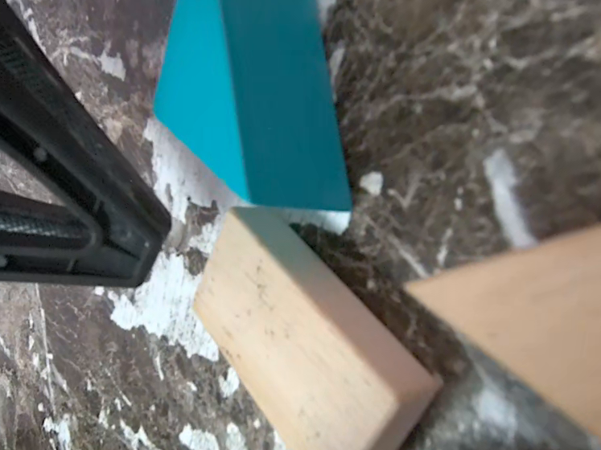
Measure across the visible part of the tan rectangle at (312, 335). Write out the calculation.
Physical size ≈ 3.1 cm
Edge pixels: (251, 395), (353, 295)
Size in pixels = sqrt((353 - 251)^2 + (395 - 295)^2) = 143 px
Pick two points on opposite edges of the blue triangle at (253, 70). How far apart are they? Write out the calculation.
Physical size ≈ 3.7 cm
Edge pixels: (156, 87), (326, 58)
Size in pixels = sqrt((326 - 156)^2 + (87 - 58)^2) = 172 px
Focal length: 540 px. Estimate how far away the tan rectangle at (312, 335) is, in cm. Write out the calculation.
Distance from the camera = focal length * physical size / size in pixels = 540 * 3.1 / 143 = 11.7 cm
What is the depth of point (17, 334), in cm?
28.4
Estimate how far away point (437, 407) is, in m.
0.10
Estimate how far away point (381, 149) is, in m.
0.11
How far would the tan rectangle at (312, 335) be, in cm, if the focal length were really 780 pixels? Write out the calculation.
Distance from the camera = focal length * physical size / size in pixels = 780 * 3.1 / 143 = 16.9 cm
